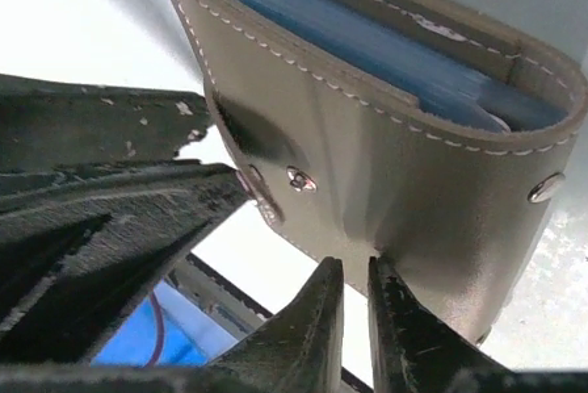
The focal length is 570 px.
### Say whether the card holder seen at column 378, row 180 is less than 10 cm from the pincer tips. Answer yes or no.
Yes.

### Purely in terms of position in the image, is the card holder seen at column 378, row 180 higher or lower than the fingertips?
Higher.

